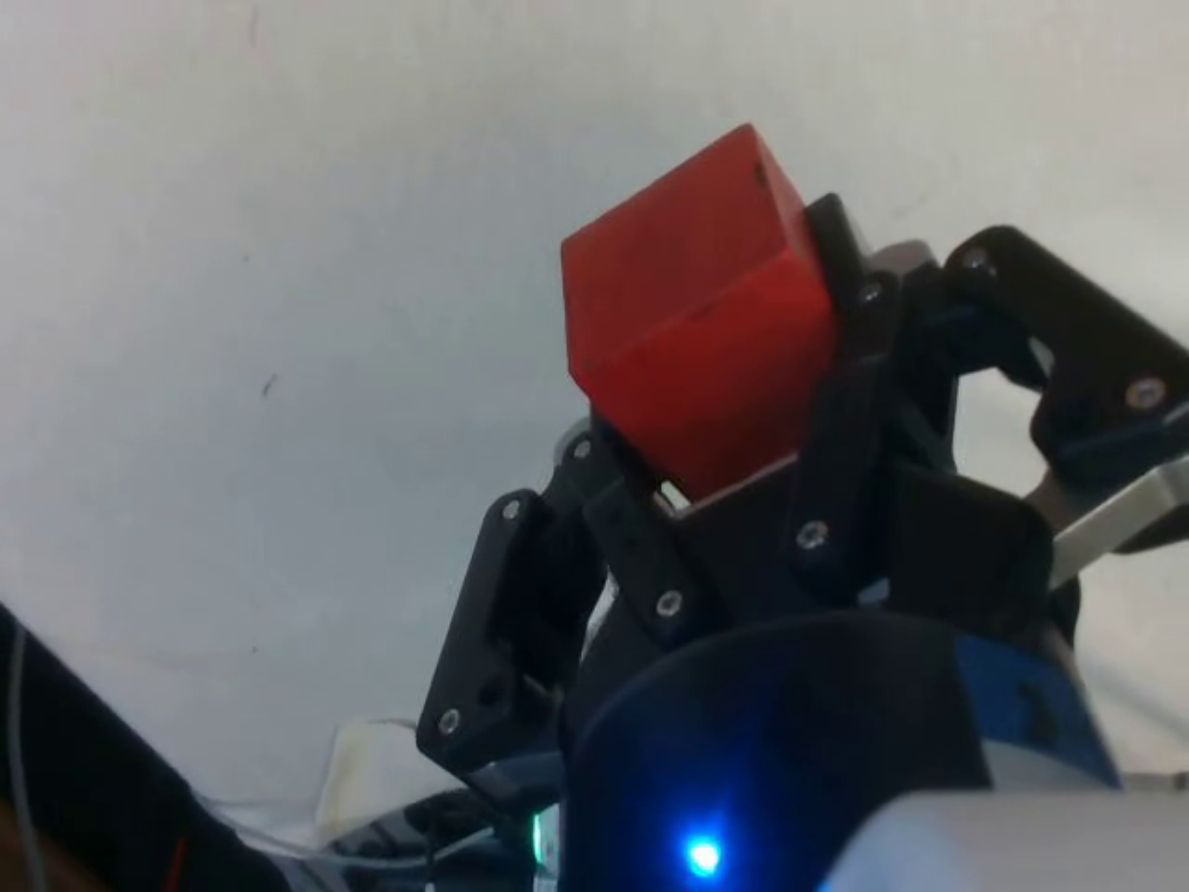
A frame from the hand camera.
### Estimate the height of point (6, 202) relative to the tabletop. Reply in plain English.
Relative to the tabletop, the height of point (6, 202) is 0 mm.

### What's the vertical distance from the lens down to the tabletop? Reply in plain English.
The camera is 405 mm above the tabletop.

